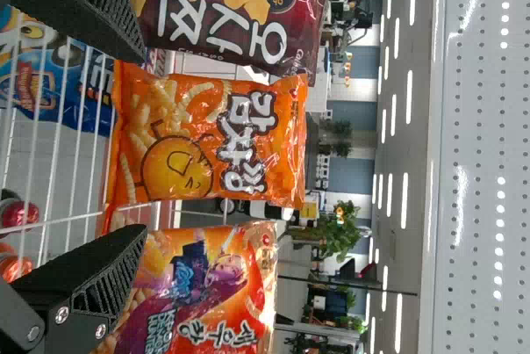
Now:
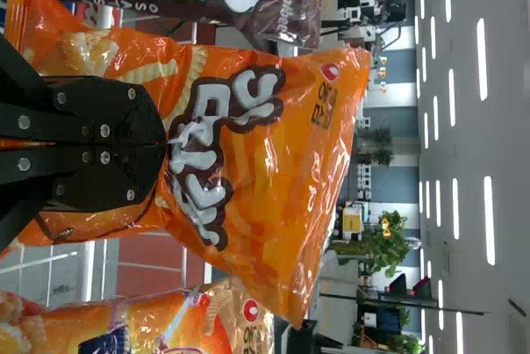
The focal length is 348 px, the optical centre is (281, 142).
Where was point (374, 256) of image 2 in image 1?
[327, 241]
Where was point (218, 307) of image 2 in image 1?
[249, 236]
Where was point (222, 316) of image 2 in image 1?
[251, 241]
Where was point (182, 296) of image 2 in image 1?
[230, 227]
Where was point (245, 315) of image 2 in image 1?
[263, 242]
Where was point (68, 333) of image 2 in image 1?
[176, 240]
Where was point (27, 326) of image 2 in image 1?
[156, 235]
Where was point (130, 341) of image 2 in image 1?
[206, 247]
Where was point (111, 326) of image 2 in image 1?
[196, 239]
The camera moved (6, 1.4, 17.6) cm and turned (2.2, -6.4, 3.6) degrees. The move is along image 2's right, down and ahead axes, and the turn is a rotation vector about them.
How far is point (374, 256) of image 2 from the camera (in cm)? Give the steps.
Match in image 1: (327, 241)
Lens distortion: small
Without the rotation = (327, 241) rotated by (-2.2, 6.4, -3.6) degrees = (375, 254)
Shift in y = 254 - 256 = -2 px, too small to triangulate
Depth: about 657.1 cm
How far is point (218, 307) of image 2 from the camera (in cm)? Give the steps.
Match in image 1: (249, 236)
Lens distortion: small
Without the rotation = (249, 236) rotated by (-2.2, 6.4, -3.6) degrees = (294, 251)
Shift in x = 294 - 218 = 76 px
Pixels from centre = 294 - 281 = 13 px
Depth = (focal length * move right - pixels from centre * move ahead) / shift = (348 * 6 - 13 * 17.6) / 76 = (2088 - 228.8) / 76 = 1859.2 / 76 = 24.5 cm
